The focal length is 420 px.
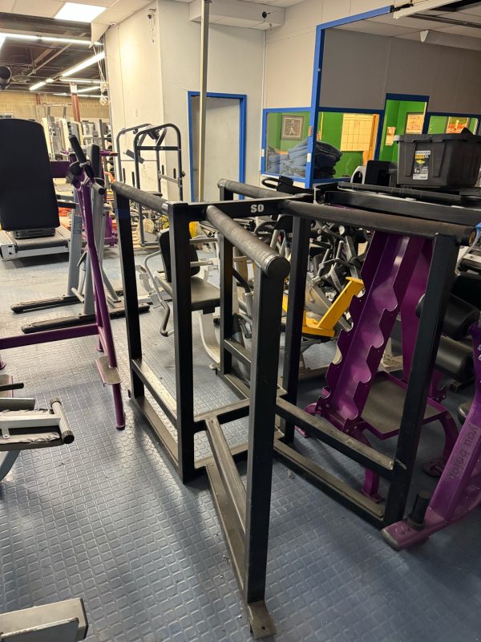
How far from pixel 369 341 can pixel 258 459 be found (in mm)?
1050

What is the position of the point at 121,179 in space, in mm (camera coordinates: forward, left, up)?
(8242, 2346, 2789)

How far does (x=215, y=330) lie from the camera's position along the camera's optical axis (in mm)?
3453

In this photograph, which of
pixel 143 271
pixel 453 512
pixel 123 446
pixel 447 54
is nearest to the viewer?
pixel 453 512

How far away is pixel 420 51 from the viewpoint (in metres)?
6.70

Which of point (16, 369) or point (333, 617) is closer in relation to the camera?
point (333, 617)

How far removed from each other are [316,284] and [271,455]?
1.94m

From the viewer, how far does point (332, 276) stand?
2953 mm

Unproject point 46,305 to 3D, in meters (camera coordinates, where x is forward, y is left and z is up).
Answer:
(3.76, 1.75, 0.14)

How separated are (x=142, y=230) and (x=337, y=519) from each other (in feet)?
13.7

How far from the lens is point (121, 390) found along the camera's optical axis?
2523 mm

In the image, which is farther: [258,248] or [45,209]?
[45,209]

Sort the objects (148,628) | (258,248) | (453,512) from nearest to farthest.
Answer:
(258,248) → (148,628) → (453,512)

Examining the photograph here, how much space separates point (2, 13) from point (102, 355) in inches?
252

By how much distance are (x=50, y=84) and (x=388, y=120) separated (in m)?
12.3

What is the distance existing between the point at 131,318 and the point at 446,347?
1.58 metres

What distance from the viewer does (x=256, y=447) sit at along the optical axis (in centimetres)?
114

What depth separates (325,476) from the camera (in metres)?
1.90

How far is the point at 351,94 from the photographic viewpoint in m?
6.20

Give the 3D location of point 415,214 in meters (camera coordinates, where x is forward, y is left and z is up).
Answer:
(1.74, -0.73, 0.44)

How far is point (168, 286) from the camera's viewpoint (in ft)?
9.42

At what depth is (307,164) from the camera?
20.1ft

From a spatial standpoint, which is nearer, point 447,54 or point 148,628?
point 148,628
